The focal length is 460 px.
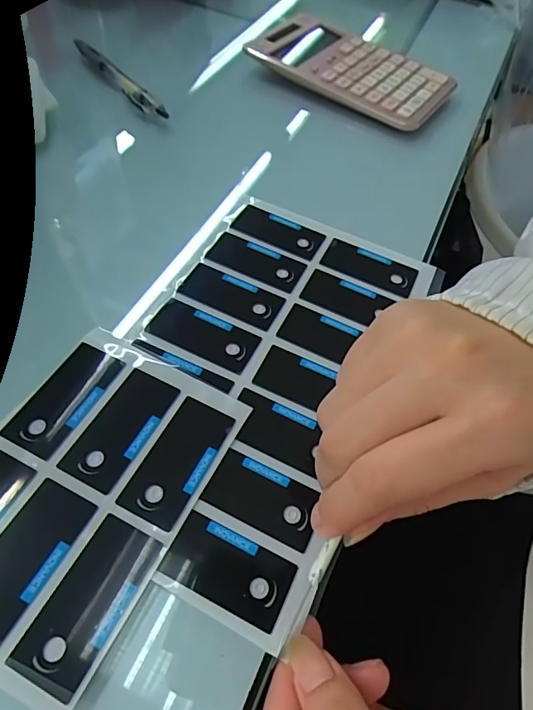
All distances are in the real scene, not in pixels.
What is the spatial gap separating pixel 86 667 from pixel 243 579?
0.064 m

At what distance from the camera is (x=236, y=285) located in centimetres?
28.0

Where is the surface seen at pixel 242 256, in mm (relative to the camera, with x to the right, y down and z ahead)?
(-16, -63, 295)

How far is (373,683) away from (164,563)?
91 mm

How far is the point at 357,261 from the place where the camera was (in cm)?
30.2

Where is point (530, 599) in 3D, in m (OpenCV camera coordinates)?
(0.156, 0.144, 0.272)

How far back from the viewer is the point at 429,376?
5.78 inches

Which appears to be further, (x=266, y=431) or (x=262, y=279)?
(x=262, y=279)

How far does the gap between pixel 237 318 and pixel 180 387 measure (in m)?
0.055

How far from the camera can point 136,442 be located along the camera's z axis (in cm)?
21.6

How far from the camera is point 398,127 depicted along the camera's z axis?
15.39 inches

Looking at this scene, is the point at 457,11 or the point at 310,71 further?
the point at 457,11

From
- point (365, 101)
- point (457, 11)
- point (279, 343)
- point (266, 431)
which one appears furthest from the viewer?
point (457, 11)

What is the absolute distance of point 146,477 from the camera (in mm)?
207

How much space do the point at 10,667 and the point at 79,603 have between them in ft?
0.092

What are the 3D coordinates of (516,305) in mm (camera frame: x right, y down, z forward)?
(94, -18, 173)

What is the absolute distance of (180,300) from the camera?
268 millimetres

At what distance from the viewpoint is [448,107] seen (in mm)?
425

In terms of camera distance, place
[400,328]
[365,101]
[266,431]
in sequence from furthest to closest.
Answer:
[365,101] → [266,431] → [400,328]

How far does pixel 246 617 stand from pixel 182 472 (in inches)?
2.57

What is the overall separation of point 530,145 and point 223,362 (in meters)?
0.842

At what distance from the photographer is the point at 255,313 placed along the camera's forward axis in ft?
0.879

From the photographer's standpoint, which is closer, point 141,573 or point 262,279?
point 141,573
